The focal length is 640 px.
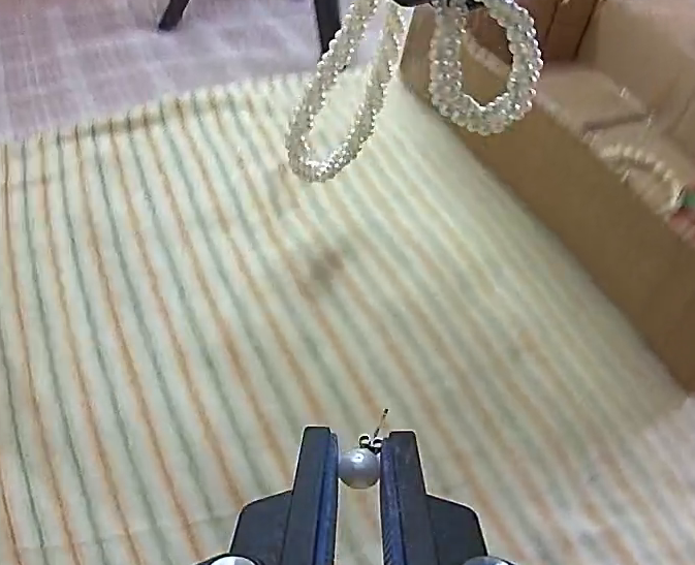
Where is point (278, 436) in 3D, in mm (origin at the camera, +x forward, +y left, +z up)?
(207, 23, -51)

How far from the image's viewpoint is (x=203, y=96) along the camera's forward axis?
32.4 cm

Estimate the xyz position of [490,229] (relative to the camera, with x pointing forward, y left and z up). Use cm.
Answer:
(29.0, -6.6, 2.5)

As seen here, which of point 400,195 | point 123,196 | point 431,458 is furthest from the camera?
point 400,195

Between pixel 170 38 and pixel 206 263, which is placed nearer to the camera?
pixel 206 263

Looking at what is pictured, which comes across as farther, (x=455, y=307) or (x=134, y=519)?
(x=455, y=307)

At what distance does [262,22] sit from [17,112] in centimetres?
18.4

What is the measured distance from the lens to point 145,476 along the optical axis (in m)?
0.190

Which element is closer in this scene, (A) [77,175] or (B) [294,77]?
(A) [77,175]

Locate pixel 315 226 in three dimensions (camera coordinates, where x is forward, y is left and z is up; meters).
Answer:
(0.276, 0.014, 0.024)

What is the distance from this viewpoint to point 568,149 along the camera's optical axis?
257mm

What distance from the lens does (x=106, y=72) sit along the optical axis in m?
0.343

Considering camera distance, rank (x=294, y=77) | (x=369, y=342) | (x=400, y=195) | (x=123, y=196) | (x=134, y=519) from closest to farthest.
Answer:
(x=134, y=519) → (x=369, y=342) → (x=123, y=196) → (x=400, y=195) → (x=294, y=77)

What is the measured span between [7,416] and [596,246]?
0.808 ft

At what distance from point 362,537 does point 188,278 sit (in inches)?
4.74

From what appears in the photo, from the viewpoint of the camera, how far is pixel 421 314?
251 mm

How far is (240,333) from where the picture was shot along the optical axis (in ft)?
0.762

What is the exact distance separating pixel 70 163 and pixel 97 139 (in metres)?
0.022

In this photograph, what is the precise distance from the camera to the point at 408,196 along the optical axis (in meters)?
0.299

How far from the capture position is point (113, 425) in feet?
0.657

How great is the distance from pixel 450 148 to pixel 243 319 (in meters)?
0.156

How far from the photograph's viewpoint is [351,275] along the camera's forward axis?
0.259 meters

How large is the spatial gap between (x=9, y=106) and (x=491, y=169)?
266 mm
